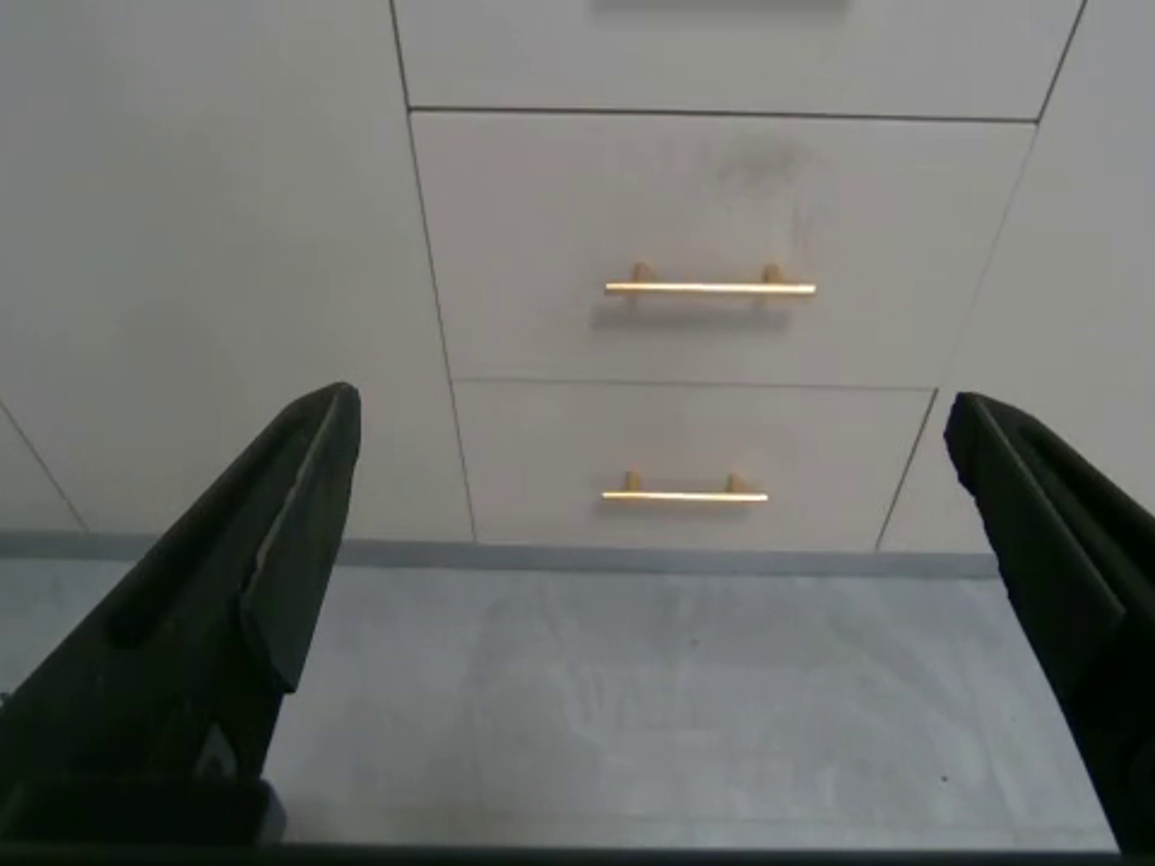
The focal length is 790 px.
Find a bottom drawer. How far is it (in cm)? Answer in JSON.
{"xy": [812, 443], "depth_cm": 75.4}
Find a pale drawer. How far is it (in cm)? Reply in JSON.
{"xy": [860, 203], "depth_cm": 57.5}
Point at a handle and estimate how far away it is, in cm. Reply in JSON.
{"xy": [641, 287], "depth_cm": 60.6}
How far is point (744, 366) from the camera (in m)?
0.684
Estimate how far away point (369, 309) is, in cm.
62.3
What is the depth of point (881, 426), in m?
0.739
